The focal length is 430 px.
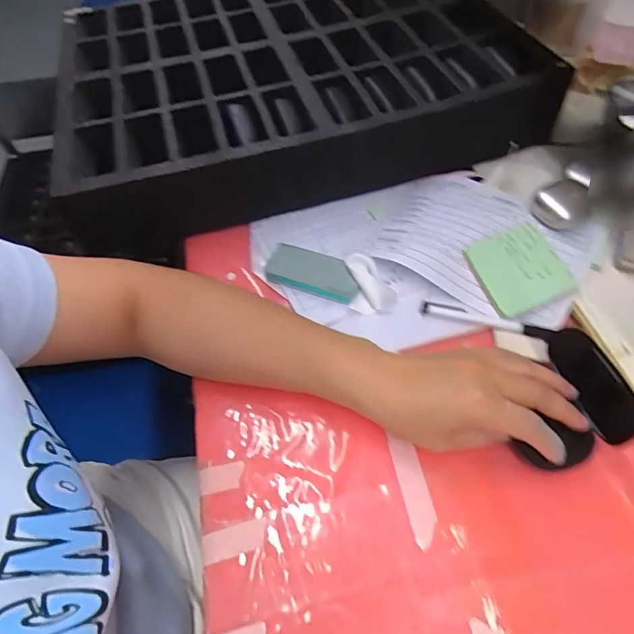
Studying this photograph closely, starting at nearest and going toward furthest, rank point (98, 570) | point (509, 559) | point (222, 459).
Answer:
point (98, 570), point (509, 559), point (222, 459)

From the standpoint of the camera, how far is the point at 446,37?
0.543 metres

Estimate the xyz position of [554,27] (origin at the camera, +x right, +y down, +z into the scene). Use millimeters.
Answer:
(368, -447, 673)

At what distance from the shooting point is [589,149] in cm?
46.7

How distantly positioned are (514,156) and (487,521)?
389mm

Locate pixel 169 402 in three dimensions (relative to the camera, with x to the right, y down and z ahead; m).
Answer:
(-0.262, 0.152, 0.772)

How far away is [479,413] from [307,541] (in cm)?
14.8

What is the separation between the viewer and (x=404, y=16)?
562 mm

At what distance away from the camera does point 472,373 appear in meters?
0.296

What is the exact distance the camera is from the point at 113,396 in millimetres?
760

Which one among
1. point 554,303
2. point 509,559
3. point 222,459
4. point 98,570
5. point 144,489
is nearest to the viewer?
point 98,570

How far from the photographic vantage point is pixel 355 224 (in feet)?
1.537

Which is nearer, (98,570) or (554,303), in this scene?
(98,570)

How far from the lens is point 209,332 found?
1.114 feet

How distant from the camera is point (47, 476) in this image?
0.234 m

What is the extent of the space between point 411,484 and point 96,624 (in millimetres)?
208

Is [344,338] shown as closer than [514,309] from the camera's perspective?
Yes

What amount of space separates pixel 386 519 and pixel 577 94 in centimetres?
56.9

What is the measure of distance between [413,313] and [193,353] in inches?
7.84

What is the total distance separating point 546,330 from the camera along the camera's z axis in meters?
0.384

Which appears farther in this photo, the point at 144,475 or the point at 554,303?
the point at 144,475

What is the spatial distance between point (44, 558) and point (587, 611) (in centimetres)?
32.4

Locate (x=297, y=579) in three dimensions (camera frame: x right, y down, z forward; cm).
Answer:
(-1.3, 17.7, 29.3)
